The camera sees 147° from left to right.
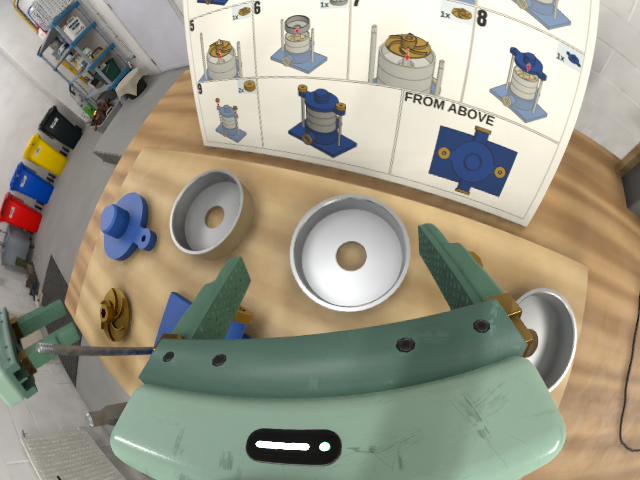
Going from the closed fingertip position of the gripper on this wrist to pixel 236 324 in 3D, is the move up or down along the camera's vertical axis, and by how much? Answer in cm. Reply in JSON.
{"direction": "down", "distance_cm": 5.7}

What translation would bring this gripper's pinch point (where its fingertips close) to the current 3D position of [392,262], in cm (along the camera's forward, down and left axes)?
(5.2, 1.0, -5.6)

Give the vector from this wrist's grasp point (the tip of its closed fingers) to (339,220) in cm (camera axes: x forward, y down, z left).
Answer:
(7.3, -2.7, -1.2)

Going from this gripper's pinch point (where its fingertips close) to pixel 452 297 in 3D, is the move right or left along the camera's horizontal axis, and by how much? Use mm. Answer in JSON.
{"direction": "right", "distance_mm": 52}

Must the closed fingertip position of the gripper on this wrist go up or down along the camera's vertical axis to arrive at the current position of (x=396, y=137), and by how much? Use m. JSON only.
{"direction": "up", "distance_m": 0.104}

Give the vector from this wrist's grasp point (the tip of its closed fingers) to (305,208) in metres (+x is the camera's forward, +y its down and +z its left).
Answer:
(0.092, -0.040, 0.020)

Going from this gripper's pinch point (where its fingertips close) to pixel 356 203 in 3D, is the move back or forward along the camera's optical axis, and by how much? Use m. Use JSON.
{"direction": "forward", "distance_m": 0.061}

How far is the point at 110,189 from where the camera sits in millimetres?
363

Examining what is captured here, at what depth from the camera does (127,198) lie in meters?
0.30

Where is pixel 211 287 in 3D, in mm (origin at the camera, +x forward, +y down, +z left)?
(124, 26, 58)

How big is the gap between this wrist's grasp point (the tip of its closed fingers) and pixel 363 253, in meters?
0.07

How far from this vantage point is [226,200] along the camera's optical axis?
259 mm

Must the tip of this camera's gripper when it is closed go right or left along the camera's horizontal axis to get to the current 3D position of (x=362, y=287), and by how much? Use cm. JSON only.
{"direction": "right", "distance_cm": 3.0}

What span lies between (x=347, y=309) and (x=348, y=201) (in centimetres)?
9.1

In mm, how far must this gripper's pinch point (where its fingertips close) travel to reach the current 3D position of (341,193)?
106

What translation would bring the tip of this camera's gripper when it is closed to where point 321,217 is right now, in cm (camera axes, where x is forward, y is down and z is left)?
(7.3, -3.0, 0.4)

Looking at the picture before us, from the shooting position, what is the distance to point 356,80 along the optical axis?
188 mm

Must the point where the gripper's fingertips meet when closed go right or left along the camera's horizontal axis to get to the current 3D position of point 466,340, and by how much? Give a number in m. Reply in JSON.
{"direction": "right", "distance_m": 0.029}

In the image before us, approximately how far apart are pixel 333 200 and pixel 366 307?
9.2 cm

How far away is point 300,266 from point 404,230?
92mm
